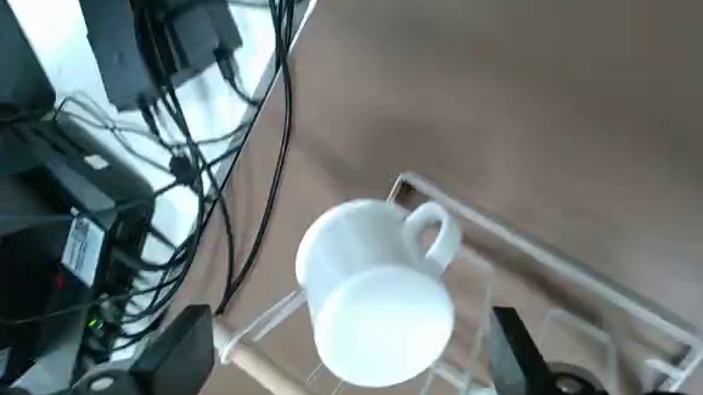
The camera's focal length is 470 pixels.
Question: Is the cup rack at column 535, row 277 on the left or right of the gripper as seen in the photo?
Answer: With respect to the fingers, the cup rack at column 535, row 277 is located on the right.

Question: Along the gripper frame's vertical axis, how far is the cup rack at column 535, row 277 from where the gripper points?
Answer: The TCP, moving up or down in the gripper's frame to center on the cup rack at column 535, row 277, needs to go 5.9 centimetres down.

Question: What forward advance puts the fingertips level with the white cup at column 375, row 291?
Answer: Moving straight along its axis, the tool tip reaches the level of the white cup at column 375, row 291 after 5.2 centimetres.

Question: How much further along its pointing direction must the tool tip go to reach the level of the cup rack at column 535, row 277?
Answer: In the pointing direction, the distance still to close between the jaws and the cup rack at column 535, row 277 is 18.5 centimetres.

